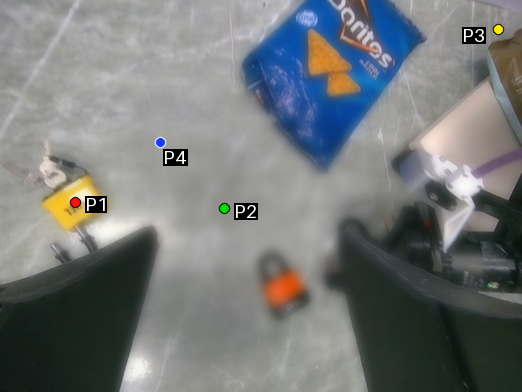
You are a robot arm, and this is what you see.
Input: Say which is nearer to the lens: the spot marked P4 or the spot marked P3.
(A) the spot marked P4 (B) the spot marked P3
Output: A
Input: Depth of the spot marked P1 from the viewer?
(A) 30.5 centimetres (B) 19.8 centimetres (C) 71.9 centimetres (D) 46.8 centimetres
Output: A
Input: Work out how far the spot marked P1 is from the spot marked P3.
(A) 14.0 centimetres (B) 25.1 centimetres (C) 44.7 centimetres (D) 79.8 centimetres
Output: D
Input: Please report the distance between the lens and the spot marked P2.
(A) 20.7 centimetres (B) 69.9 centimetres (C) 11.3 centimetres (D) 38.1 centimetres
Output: D
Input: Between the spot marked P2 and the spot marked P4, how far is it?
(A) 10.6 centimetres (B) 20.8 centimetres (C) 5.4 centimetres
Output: A
